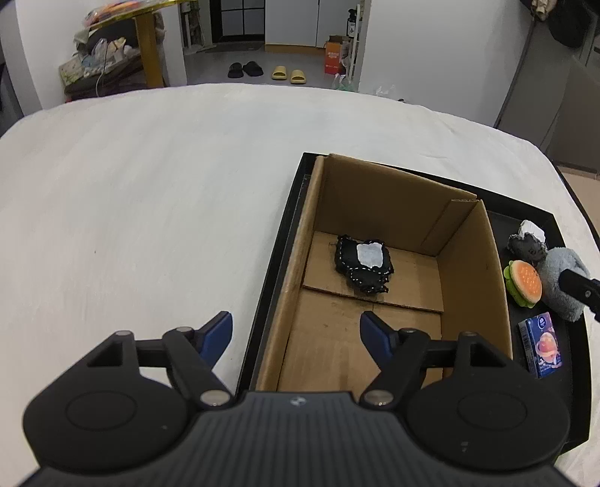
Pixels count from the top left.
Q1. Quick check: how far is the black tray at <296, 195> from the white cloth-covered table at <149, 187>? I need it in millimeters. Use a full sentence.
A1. The distance of the black tray at <296, 195> from the white cloth-covered table at <149, 187> is about 194 mm.

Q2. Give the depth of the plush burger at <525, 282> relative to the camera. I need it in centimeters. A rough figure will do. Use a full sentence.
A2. The plush burger at <525, 282> has a depth from the camera of 22 cm.

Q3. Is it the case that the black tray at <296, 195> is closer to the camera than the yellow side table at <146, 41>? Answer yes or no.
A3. Yes

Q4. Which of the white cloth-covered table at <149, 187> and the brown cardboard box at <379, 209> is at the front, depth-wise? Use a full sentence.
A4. Of the white cloth-covered table at <149, 187> and the brown cardboard box at <379, 209>, the lower depth value goes to the brown cardboard box.

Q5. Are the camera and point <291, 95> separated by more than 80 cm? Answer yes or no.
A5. No

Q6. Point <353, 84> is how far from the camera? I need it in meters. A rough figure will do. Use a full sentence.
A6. Point <353, 84> is at a depth of 1.28 m.

